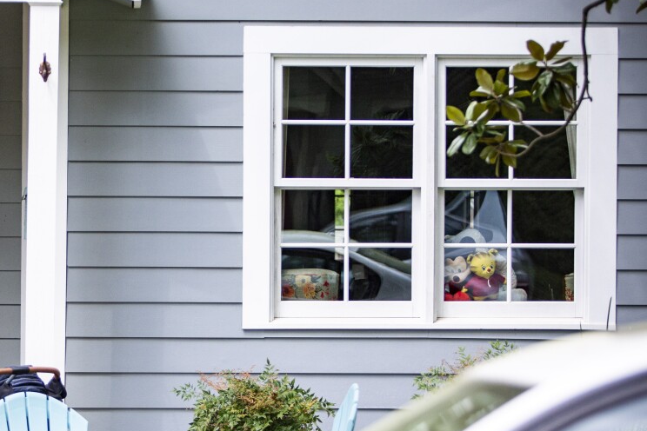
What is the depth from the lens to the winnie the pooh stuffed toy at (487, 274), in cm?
1466.4
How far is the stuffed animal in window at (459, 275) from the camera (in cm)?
1465.6
